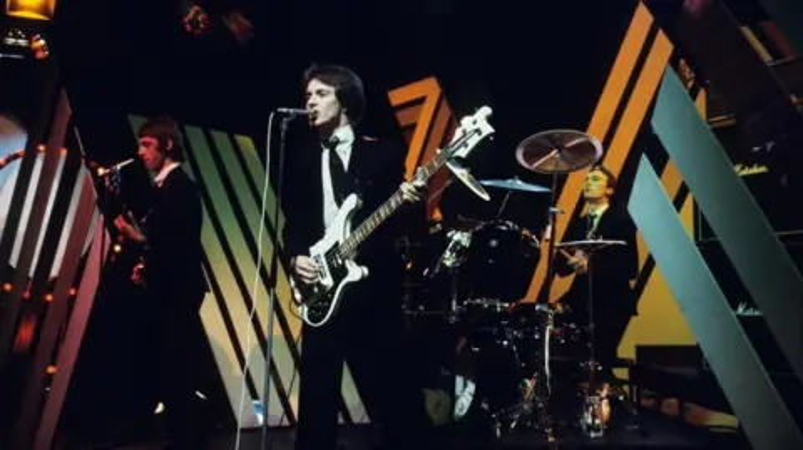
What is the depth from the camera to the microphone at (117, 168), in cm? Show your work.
Edge pixels: (96, 172), (134, 160)
Real size parallel to the image plane ≈ 21.2 cm
Size in pixels = √((134 - 96)² + (172 - 160)²) = 40 px
Focal length ≈ 770 px
Distance from the camera = focal length · real size / size in pixels = 770 · 21.2 / 40 = 408.1 cm
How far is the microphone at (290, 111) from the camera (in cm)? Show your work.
Edge pixels: (276, 110), (309, 112)
Real size parallel to the image plane ≈ 13.5 cm
Size in pixels = √((309 - 276)² + (112 - 110)²) = 33 px
Distance from the camera = focal length · real size / size in pixels = 770 · 13.5 / 33 = 315.0 cm
